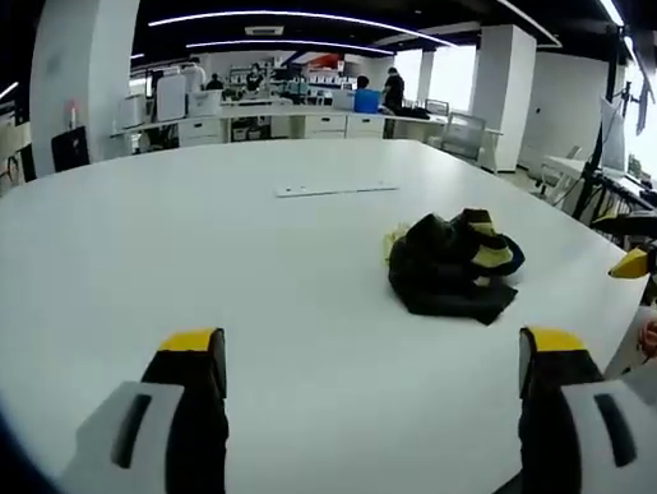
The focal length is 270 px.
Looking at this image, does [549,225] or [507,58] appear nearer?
[549,225]

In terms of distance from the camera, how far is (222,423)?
7.1cm

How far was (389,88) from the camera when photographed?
4264mm

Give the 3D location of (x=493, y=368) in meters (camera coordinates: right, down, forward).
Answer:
(0.158, 0.128, 0.214)

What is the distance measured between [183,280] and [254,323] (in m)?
0.128

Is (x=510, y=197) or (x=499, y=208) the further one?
(x=510, y=197)

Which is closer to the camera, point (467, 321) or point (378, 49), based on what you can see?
point (467, 321)

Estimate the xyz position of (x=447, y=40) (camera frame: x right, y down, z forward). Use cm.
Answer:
(253.1, -466.2, 432.1)

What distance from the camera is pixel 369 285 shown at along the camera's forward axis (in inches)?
13.06

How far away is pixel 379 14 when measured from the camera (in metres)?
3.833

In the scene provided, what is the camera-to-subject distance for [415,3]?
9.796ft

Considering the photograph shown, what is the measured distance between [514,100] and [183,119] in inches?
181.59

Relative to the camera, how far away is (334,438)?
0.173 metres

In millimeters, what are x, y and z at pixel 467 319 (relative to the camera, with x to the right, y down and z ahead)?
(157, 89, 275)

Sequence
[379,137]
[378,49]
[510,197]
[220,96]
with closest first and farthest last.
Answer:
1. [510,197]
2. [220,96]
3. [379,137]
4. [378,49]

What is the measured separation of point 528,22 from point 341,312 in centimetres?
502.2

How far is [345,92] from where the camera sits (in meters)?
2.628

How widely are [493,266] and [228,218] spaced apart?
17.03 inches

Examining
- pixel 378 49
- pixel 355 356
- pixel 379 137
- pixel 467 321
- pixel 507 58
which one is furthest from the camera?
pixel 378 49

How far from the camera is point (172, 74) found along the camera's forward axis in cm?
168.9

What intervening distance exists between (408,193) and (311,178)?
0.793ft

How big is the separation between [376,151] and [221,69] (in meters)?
6.638

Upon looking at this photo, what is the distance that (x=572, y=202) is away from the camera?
5.345 ft
